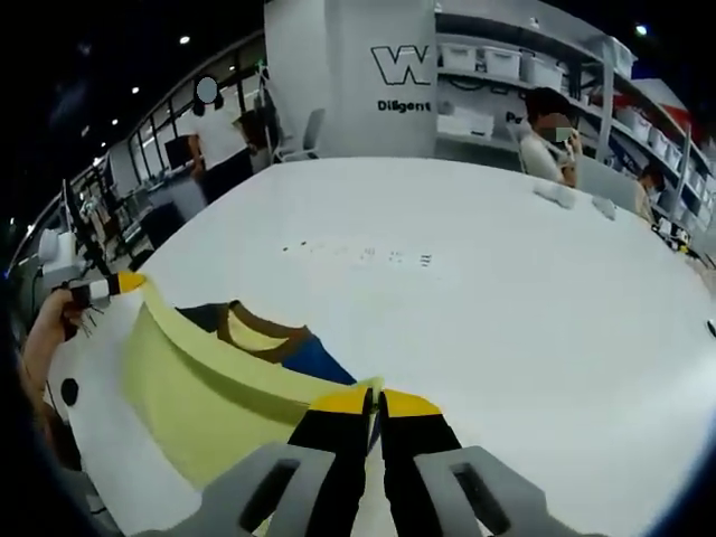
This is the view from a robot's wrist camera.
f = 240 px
### From this vantage point, how far off is the seated person near (547, 140) in millimeters? No need to be exact.
737 millimeters

### Taking 240 millimeters as the threshold, is the spot at pixel (520, 256) beyond it from the camera? Yes or no?
yes

### depth of the spot at pixel (557, 263) relative to the spot at pixel (524, 429), how much more
Give it in millimeters. No need to be exact.
158 millimeters

### Guess how far the spot at pixel (261, 442) is from the lens. Give it in millimeters. No need to be exact.
154 millimeters

### Give me the range from the camera to the spot at pixel (383, 133). Give it in millimeters. No need to be exact.
2064 millimeters

